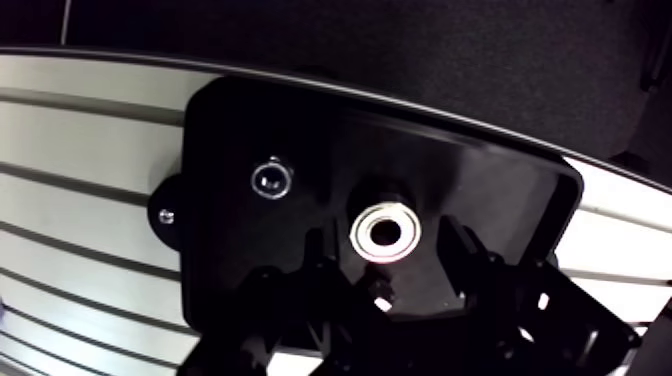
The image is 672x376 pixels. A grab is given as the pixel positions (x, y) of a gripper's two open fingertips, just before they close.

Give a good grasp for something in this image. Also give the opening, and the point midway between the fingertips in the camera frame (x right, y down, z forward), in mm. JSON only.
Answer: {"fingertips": [[330, 239], [437, 211]], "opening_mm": 56, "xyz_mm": [31, 17, 189]}

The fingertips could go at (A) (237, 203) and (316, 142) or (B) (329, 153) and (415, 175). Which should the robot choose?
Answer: A

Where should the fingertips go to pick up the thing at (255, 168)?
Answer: [[228, 162], [315, 183]]

